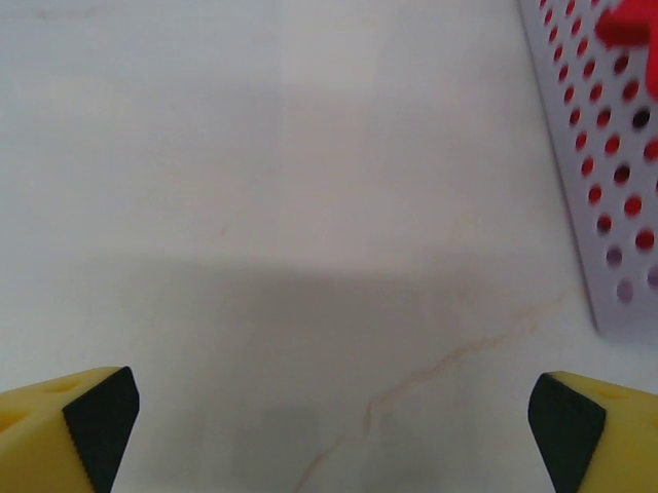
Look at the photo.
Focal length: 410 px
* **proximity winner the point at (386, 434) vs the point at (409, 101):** point at (386, 434)
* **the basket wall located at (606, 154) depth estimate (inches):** 6.7
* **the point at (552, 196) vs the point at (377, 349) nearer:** point at (377, 349)
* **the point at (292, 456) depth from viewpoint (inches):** 5.4
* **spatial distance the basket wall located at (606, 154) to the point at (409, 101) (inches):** 3.8
